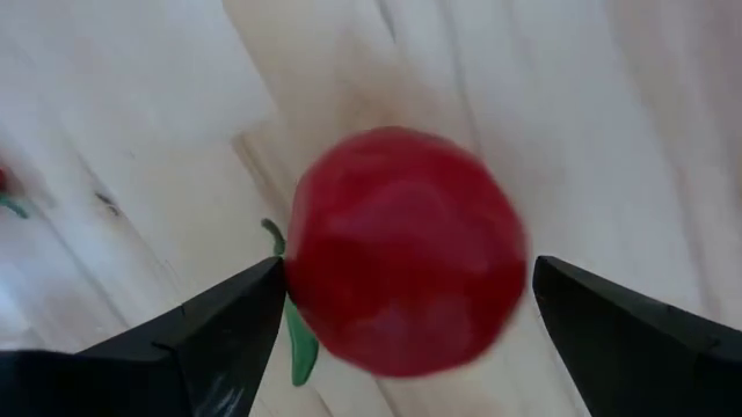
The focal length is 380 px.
Quick sanity check: is the green stem leaf at (295, 346) closer than 0.03 meters to the end effector tips?
A) No
B) Yes
Answer: A
In gripper coordinates, how is the red tomato at (399, 250) offset from the fingertips, in meters?
Answer: 0.005 meters to the left, 0.018 meters up, 0.020 meters back
